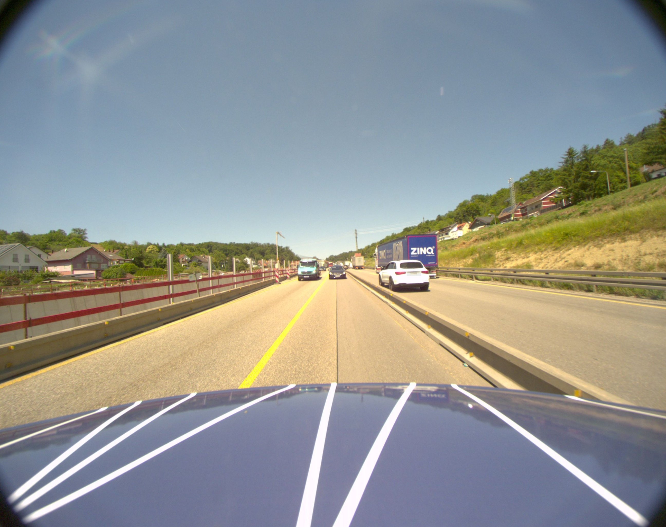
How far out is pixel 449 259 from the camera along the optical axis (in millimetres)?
31500

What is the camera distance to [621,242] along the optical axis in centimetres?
1326

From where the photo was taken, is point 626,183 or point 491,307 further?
point 626,183

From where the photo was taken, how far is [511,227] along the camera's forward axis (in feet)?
166

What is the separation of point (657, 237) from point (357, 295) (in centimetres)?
1553

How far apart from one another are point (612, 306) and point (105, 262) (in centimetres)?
11322

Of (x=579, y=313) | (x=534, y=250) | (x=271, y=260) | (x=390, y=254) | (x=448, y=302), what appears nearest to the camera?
(x=579, y=313)

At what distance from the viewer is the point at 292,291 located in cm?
1514

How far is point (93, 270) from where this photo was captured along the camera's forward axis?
2622 inches

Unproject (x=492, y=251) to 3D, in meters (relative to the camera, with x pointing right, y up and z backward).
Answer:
(15.88, 1.49, -23.49)

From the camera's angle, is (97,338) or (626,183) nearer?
(97,338)

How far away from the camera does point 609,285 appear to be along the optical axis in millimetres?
8452

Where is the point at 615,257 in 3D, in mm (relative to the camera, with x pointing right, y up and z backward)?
(15216, 464, -12663)

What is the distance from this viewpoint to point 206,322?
7.44 meters

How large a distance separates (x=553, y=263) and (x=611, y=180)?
161ft

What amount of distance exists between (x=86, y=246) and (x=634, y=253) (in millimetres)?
116433

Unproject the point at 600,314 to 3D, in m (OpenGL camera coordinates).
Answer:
(7.52, -1.36, -6.59)

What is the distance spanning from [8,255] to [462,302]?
101m

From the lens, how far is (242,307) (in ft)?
31.9

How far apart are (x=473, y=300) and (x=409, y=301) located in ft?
8.04

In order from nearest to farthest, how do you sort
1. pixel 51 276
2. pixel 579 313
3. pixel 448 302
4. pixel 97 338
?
pixel 97 338
pixel 579 313
pixel 448 302
pixel 51 276

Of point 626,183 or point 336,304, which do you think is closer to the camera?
point 336,304

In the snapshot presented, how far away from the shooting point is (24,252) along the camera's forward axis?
6189cm
